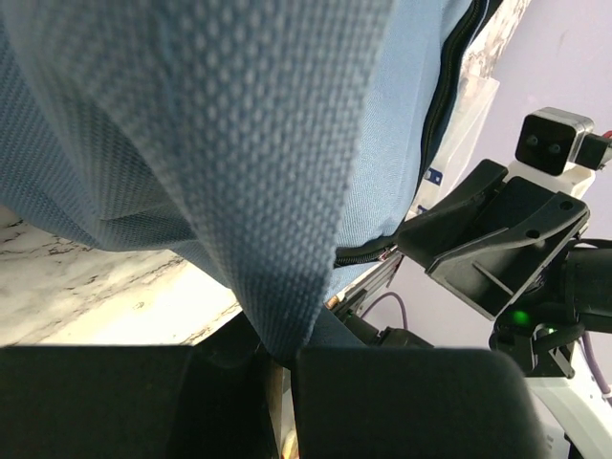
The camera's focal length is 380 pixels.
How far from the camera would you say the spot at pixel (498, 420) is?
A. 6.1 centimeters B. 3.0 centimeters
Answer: B. 3.0 centimeters
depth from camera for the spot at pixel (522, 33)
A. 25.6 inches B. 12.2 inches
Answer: A. 25.6 inches
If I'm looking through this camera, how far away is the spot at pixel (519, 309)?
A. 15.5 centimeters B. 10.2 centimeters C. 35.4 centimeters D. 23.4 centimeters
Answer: C. 35.4 centimeters
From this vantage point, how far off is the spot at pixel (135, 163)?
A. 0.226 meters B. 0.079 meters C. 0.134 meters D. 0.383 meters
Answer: B. 0.079 meters
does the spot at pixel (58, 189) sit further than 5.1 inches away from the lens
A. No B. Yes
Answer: A. No
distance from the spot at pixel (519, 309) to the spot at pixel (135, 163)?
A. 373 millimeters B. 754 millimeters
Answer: A. 373 millimeters
